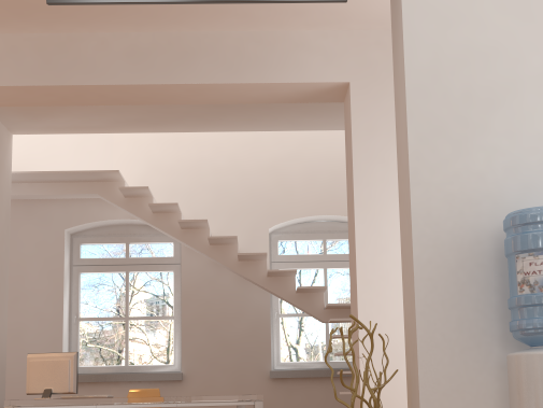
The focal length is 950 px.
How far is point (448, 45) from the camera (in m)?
4.48

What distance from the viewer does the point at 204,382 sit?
34.3ft

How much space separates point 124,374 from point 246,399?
7.66ft

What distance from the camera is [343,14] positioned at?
6795 millimetres

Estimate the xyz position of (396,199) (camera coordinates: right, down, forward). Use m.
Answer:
(0.90, -0.03, 6.84)

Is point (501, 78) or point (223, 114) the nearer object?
point (501, 78)

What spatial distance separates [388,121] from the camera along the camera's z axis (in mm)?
6953

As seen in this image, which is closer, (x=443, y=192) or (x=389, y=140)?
(x=443, y=192)

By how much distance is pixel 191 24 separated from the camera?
6.93 meters

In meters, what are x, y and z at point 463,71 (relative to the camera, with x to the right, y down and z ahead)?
(0.90, -0.62, 4.46)

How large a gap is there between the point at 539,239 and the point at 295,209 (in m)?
7.01

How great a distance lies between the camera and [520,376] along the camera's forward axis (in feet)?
12.6

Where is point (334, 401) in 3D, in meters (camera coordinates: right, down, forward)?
(0.70, 2.16, 10.43)

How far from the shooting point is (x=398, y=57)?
15.2 feet

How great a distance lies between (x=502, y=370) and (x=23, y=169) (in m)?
7.81

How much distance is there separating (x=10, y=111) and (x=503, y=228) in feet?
19.7

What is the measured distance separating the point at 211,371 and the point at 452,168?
260 inches

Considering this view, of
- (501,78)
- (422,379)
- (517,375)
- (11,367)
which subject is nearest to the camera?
(517,375)

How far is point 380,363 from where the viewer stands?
6611 mm

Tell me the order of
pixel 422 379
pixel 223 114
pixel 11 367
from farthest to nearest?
pixel 11 367
pixel 223 114
pixel 422 379

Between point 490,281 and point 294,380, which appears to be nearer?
point 490,281

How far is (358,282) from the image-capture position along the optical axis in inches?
265

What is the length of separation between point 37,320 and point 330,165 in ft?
12.2
